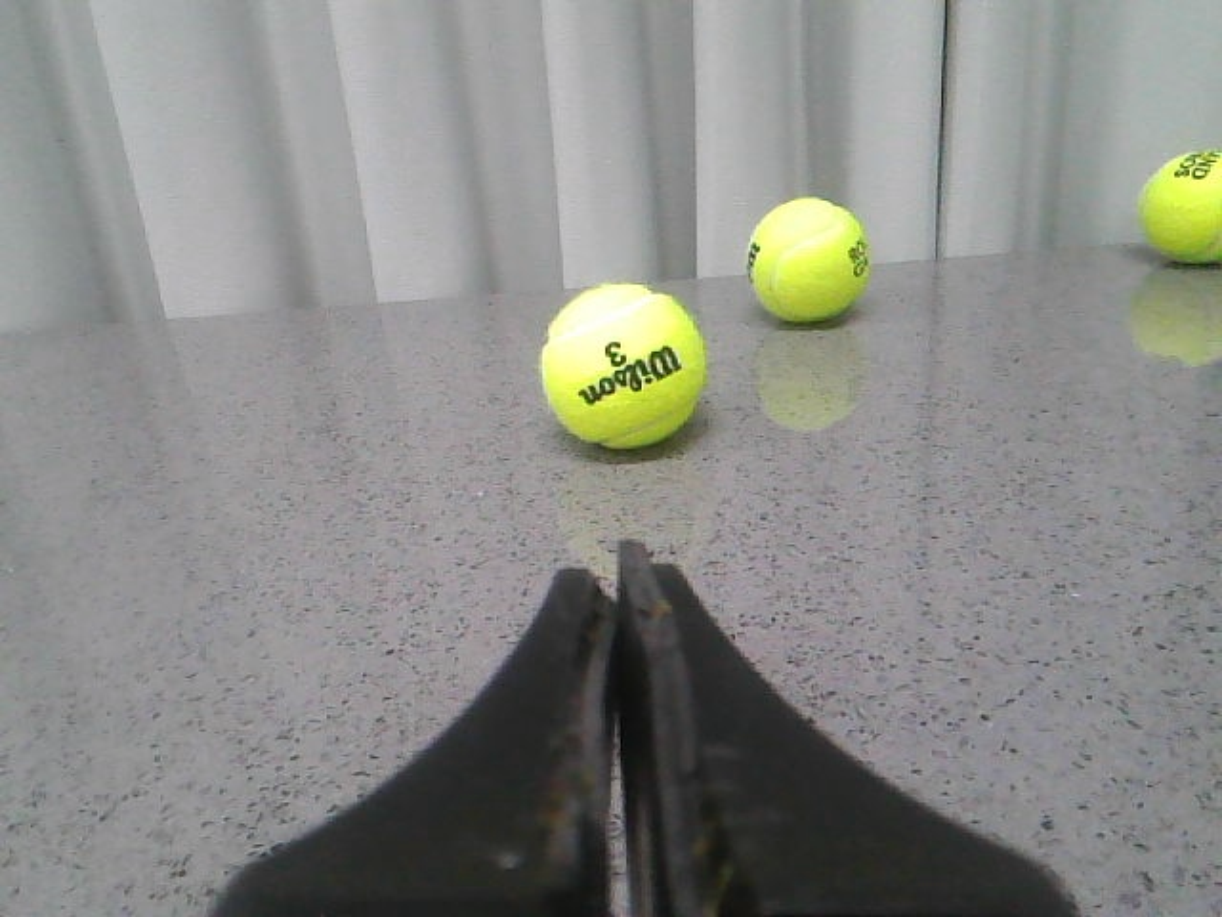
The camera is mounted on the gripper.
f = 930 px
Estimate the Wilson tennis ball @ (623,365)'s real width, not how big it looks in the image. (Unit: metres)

Around 0.068 m.

